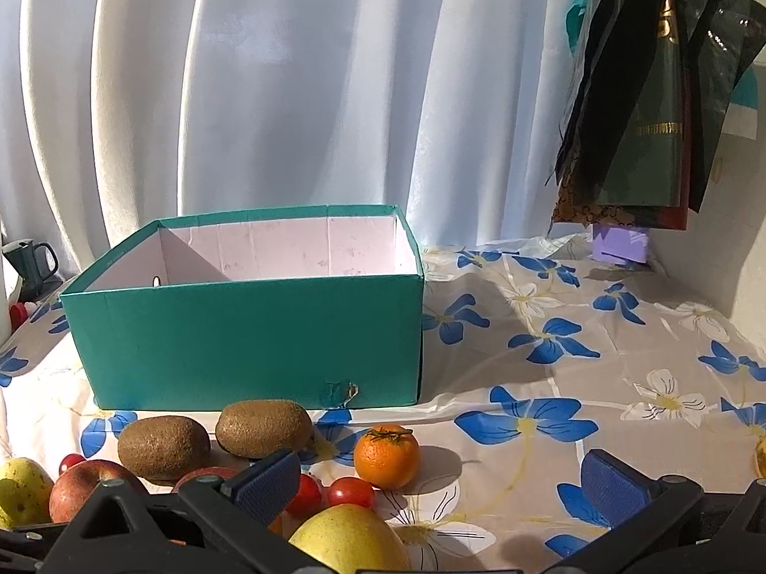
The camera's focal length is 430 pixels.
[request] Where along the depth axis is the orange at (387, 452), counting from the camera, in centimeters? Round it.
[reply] 24 cm.
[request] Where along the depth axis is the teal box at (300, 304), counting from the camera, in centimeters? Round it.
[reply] 27 cm.
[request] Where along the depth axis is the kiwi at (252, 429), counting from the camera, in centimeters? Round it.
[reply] 25 cm.
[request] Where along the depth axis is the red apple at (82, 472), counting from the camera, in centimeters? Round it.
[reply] 17 cm.
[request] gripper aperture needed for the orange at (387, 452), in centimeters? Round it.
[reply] 4 cm.
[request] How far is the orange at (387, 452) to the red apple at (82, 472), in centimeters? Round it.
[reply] 18 cm.
